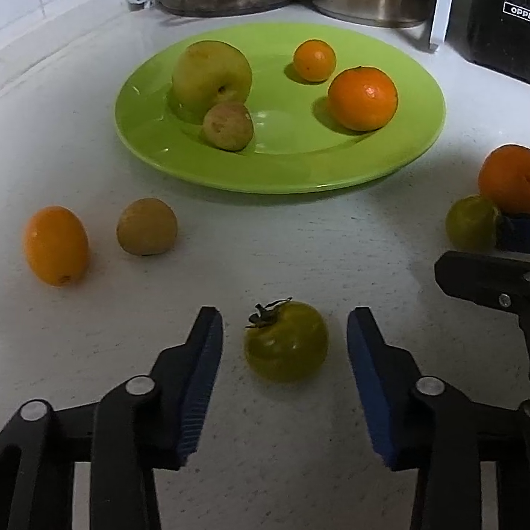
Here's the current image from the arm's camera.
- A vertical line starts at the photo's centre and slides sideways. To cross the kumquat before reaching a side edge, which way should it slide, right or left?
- left
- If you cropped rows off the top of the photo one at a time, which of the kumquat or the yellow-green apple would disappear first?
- the yellow-green apple
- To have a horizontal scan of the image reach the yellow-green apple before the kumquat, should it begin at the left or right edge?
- right
